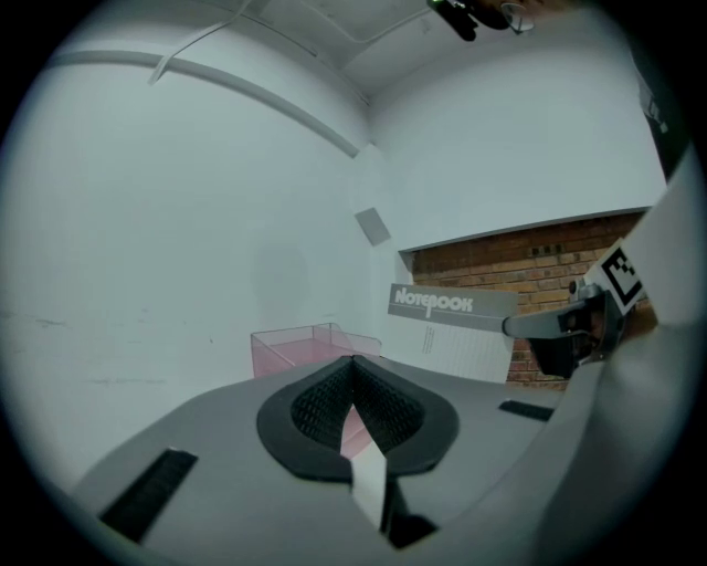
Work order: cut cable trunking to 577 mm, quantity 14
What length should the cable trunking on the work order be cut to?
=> 577 mm
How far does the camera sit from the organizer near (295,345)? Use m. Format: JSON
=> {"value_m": 0.530}
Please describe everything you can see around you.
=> My black gripper fingers are at the bottom of a round, wide-angle view, with a clear pink plastic container just beyond them. To the right, another gripper is at a grey and white notebook, and a square black-and-white marker is near that gripper. Behind are plain pale walls, with a strip of brick on the right.
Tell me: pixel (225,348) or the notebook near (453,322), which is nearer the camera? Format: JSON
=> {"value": "notebook near (453,322)"}
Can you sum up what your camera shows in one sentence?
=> A fisheye view from my gripper shows a pink plastic container and a notebook with another gripper beside it, in front of white walls and a patch of brick.
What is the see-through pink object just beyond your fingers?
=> A clear pink plastic container
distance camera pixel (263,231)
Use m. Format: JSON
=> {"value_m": 0.554}
